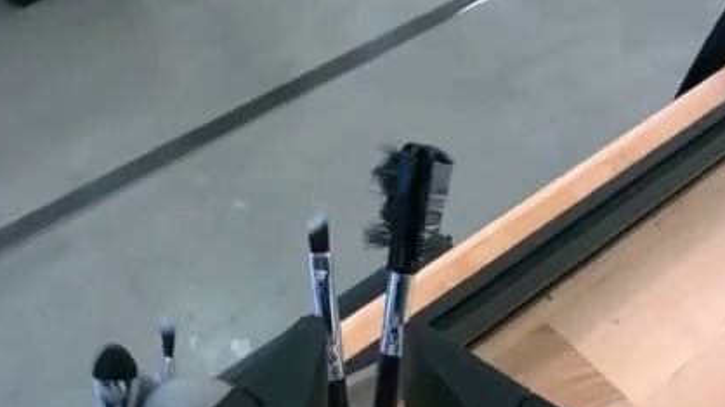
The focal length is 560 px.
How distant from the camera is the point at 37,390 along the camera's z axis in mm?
1064

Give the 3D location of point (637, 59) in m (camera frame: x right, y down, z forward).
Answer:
(0.777, -0.405, 1.687)

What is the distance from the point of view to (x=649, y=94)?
1591 millimetres

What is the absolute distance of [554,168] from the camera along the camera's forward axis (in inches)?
56.36

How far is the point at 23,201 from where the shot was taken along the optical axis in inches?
54.41

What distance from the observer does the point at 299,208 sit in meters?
1.360

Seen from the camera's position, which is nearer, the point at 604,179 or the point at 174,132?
the point at 604,179

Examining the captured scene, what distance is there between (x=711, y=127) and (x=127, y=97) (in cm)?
161.9

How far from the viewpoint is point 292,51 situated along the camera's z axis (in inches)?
68.85

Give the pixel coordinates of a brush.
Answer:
(391,328)

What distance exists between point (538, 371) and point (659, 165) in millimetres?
116

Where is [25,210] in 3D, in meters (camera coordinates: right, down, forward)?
(-0.858, 0.016, 1.361)

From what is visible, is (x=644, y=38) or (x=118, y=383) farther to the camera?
(x=644, y=38)

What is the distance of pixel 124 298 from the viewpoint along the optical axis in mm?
1201

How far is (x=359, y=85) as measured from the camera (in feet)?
5.387

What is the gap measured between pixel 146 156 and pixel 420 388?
1517 mm

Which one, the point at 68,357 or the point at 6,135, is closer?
the point at 68,357

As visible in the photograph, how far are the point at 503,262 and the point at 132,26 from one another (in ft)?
6.300
